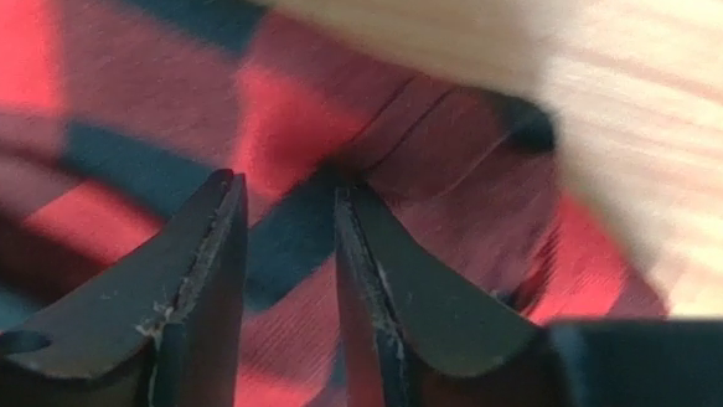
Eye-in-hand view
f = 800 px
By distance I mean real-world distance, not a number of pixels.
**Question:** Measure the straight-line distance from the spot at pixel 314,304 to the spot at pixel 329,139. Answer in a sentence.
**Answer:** distance from the spot at pixel 314,304 to the spot at pixel 329,139 is roughly 4.3 centimetres

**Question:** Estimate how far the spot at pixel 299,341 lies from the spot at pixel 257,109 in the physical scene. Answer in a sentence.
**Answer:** The spot at pixel 257,109 and the spot at pixel 299,341 sit about 6.1 centimetres from each other.

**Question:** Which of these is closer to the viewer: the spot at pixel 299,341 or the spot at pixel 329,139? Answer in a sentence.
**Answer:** When the spot at pixel 299,341 and the spot at pixel 329,139 are compared by distance to the camera, the closer is the spot at pixel 329,139.

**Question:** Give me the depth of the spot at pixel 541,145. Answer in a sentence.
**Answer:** The estimated depth of the spot at pixel 541,145 from the camera is 16.9 centimetres.

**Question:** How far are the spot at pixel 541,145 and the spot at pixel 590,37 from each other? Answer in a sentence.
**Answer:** Going straight from the spot at pixel 541,145 to the spot at pixel 590,37 covers 2.7 centimetres.

